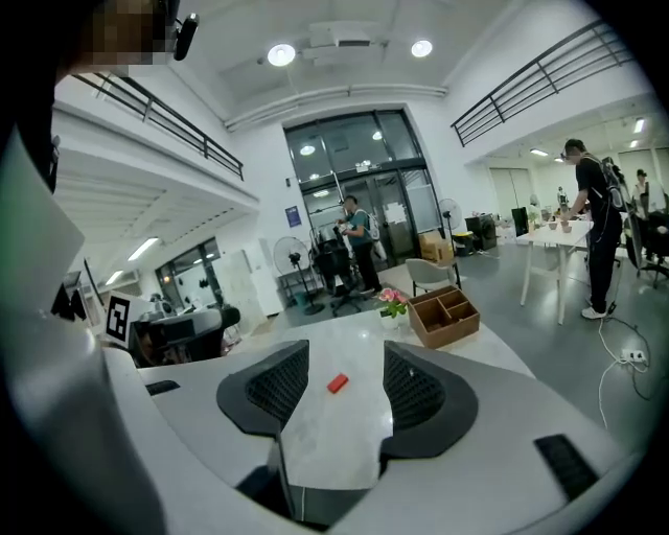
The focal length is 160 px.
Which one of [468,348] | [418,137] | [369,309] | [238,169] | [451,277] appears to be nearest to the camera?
[468,348]

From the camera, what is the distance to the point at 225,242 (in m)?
3.419

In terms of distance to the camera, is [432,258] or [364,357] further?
[432,258]

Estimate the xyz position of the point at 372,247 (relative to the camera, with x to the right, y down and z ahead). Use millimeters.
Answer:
(480, -313, 2538)

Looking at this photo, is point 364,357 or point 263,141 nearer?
point 364,357

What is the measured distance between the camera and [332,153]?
3632 millimetres

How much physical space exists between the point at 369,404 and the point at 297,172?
446.8 centimetres

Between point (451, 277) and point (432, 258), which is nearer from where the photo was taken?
point (451, 277)

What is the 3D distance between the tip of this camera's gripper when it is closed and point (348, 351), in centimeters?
51.5

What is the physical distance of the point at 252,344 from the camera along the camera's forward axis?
75.6 cm

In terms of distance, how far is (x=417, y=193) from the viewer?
3.891 m

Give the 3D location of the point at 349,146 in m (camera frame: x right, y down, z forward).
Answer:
(0.170, -3.202, 3.641)

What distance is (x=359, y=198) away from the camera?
379.1 centimetres

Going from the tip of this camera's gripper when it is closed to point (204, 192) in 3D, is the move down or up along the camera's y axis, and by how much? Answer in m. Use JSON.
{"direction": "up", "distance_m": 1.094}

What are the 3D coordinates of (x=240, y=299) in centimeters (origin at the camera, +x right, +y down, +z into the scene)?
(-236.3, 76.6, 324.3)

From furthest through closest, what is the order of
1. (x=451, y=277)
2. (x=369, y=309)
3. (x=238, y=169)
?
1. (x=238, y=169)
2. (x=369, y=309)
3. (x=451, y=277)

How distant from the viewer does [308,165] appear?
142.67 inches

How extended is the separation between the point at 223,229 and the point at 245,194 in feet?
4.216

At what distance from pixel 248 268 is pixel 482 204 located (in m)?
6.546

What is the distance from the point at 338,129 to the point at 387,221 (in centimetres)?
292.9

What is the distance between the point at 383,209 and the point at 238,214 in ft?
11.783

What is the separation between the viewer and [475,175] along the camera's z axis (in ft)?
11.485

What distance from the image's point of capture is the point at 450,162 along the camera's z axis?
344.8 centimetres

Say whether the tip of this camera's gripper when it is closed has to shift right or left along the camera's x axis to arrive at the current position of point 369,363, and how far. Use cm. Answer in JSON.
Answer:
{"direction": "right", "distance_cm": 9.2}

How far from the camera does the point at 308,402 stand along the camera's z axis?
0.363 m

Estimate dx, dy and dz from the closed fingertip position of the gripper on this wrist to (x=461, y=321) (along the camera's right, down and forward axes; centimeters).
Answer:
(36.7, 11.5, 29.6)

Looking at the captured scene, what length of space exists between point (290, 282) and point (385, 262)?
8.090 ft
